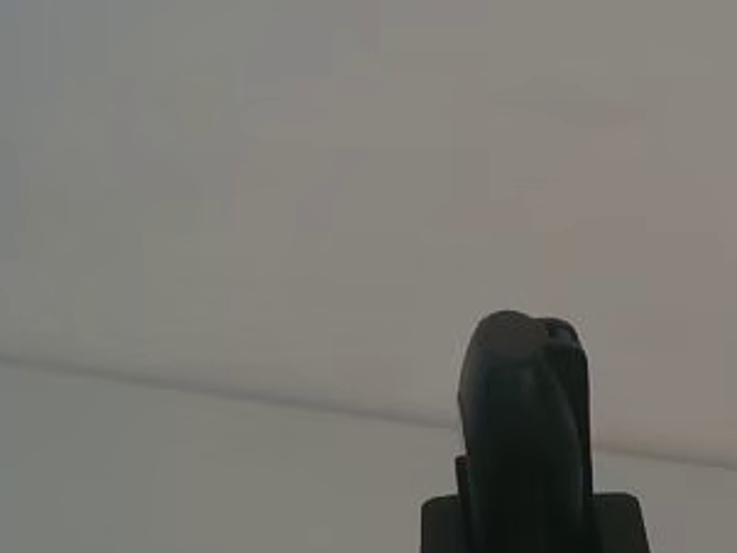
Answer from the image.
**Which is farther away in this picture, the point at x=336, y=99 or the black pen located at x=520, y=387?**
the point at x=336, y=99

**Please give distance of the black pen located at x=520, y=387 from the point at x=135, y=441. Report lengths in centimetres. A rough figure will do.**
around 37 cm

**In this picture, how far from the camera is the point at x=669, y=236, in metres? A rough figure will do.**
around 0.45 m

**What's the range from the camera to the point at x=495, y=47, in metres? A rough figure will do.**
around 0.45 m

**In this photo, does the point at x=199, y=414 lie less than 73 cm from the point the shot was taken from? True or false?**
true

